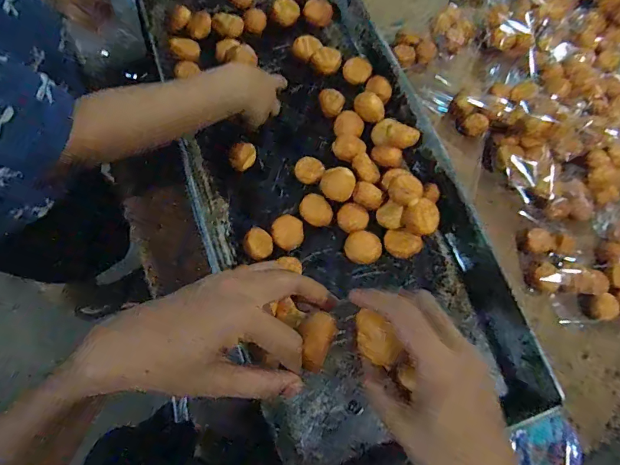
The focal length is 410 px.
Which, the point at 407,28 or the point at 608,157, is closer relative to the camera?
the point at 608,157

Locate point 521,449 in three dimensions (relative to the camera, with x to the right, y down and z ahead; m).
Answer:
(0.271, 0.279, 0.549)

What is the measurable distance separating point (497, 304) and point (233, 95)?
1.528ft

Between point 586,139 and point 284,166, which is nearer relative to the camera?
point 284,166

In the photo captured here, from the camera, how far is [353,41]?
74.3cm

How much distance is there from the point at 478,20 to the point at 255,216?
72.0 cm

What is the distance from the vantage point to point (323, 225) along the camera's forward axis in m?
0.626

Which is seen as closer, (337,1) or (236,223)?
(236,223)

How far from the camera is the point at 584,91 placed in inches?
35.05

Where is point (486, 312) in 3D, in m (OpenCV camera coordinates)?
(0.251, 0.113, 0.605)

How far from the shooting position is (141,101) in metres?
0.481

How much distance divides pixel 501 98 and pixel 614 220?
1.046ft

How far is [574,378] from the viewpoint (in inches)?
29.19

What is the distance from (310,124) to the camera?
2.247 feet

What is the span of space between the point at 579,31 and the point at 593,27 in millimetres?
48

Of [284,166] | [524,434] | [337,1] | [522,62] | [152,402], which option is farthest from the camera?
[522,62]

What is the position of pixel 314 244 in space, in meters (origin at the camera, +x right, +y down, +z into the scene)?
(0.006, 0.018, 0.623)

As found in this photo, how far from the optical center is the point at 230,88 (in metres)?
0.552

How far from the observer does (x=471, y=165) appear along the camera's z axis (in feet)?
2.745

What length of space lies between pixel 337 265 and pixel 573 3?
899 millimetres

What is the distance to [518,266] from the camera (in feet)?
2.585

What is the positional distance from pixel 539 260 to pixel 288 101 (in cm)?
52.9

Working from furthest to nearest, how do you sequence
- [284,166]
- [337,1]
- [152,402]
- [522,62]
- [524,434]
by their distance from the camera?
[522,62] > [337,1] > [284,166] > [524,434] > [152,402]
